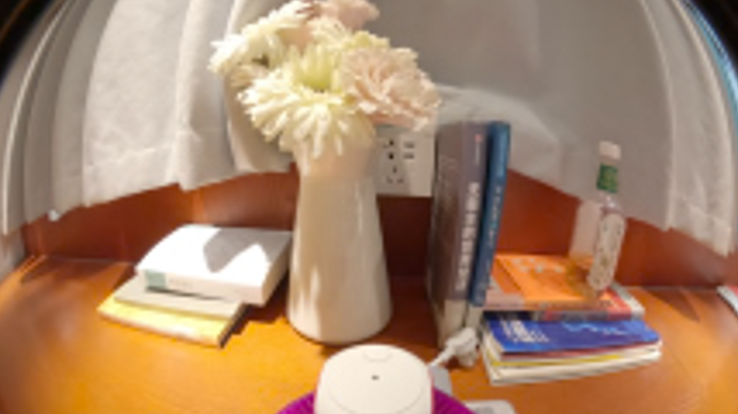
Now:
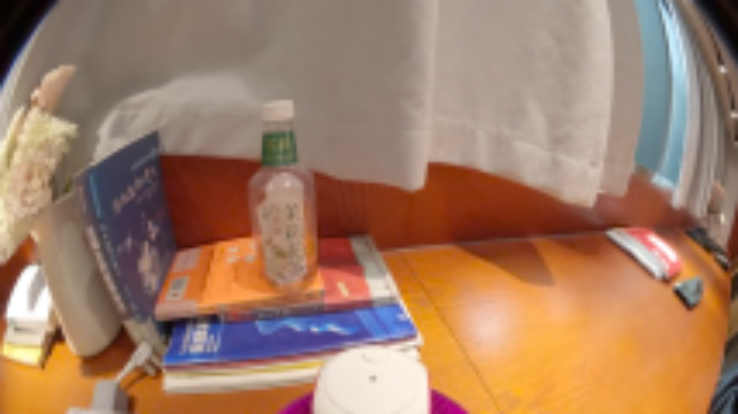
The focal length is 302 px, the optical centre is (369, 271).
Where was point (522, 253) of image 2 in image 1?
[678, 298]
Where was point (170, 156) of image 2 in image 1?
hidden
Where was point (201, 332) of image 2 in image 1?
[519, 327]
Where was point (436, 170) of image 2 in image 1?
[643, 223]
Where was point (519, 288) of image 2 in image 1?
[685, 320]
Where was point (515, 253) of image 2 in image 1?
[676, 298]
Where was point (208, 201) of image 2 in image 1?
hidden
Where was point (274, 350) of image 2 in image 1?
[588, 344]
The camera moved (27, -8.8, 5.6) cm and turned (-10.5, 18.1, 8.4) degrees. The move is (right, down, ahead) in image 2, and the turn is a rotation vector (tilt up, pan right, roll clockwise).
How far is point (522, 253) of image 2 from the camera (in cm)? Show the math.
Match in image 1: (678, 298)
Lens distortion: too large to triangulate
Depth ~ 53.7 cm
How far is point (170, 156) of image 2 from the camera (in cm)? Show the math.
Match in image 1: hidden, so can't triangulate
Depth ~ 32.7 cm
